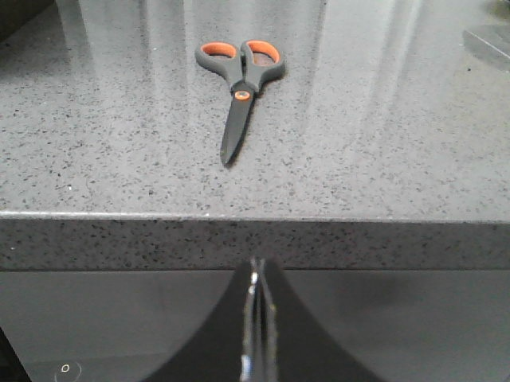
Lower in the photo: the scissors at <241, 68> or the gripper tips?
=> The gripper tips.
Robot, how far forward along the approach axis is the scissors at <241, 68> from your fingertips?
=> 9.5 in.
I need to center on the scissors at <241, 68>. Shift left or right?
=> Left.
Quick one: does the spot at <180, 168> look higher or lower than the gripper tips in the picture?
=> Higher.
